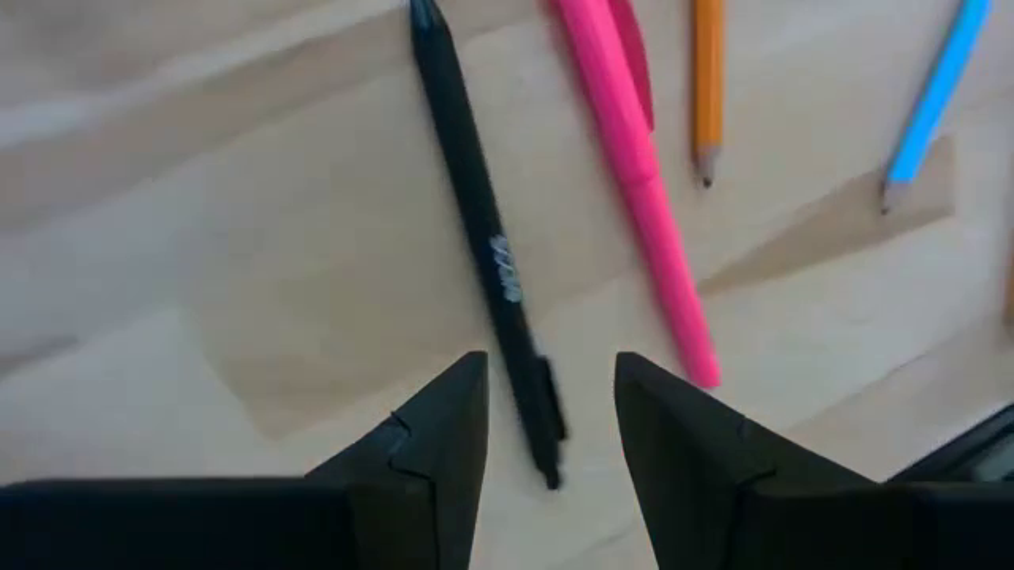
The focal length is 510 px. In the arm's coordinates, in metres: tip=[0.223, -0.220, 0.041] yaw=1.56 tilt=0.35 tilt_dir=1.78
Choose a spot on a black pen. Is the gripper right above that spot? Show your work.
Black pen: at (484, 254)
Spot straight below the gripper: (500, 321)
Offset right in the picture ~ -0.004 m
Offset up in the picture ~ 0.020 m
Picture right, in the arm's axes = (cos(yaw), sin(yaw)) = (cos(1.56), sin(1.56)) = (0.011, 1.000)
Picture up, in the arm's axes = (-sin(yaw), cos(yaw)) = (-1.000, 0.011)
Move = offset right * picture right + offset up * picture up = -0.004 * (0.011, 1.000) + 0.020 * (-1.000, 0.011) = (-0.020, -0.004) m
Target = tip + move = (0.223, -0.220) + (-0.020, -0.004) = (0.203, -0.224) m
Distance to move = sqrt((-0.020)**2 + (-0.004)**2) = 0.02040 m
Lined up (within 0.02 m)? 0.02040 >= 0.02, so no
